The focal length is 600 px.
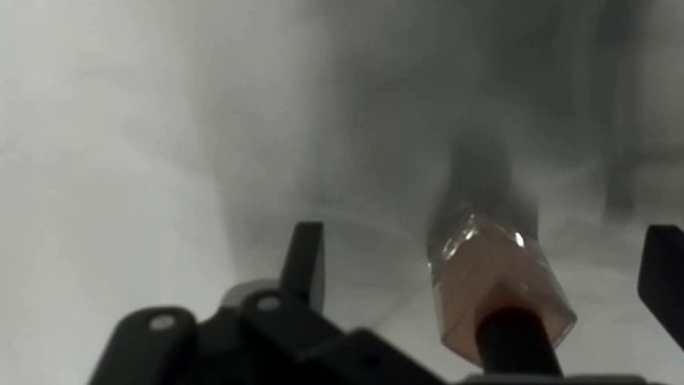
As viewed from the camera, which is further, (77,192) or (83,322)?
(83,322)

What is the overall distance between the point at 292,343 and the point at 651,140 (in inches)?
4.97

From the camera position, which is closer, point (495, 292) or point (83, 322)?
point (495, 292)

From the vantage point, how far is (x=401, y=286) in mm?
200

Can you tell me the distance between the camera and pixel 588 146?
173mm

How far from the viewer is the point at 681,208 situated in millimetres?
179

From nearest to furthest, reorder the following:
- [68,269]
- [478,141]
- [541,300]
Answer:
1. [541,300]
2. [478,141]
3. [68,269]

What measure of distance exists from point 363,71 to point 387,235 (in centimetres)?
5.5

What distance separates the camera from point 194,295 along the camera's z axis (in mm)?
208

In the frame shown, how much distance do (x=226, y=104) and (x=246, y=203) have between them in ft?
0.108

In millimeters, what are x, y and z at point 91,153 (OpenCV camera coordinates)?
(-76, -12, 186)

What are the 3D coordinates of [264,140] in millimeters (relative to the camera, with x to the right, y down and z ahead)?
(-23, -16, 179)

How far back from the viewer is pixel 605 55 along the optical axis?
16.0cm

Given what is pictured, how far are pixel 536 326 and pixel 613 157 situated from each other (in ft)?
0.197

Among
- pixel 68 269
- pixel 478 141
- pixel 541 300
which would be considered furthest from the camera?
pixel 68 269

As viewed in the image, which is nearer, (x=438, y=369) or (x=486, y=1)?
(x=486, y=1)

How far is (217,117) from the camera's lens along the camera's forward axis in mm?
177

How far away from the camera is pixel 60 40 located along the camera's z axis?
0.557 ft

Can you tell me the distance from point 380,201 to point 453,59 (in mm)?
49

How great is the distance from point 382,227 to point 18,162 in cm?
11.4

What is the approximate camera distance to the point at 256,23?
163 mm

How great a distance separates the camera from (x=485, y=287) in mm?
155

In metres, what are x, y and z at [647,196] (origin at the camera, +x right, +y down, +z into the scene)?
(0.094, 0.001, 0.178)
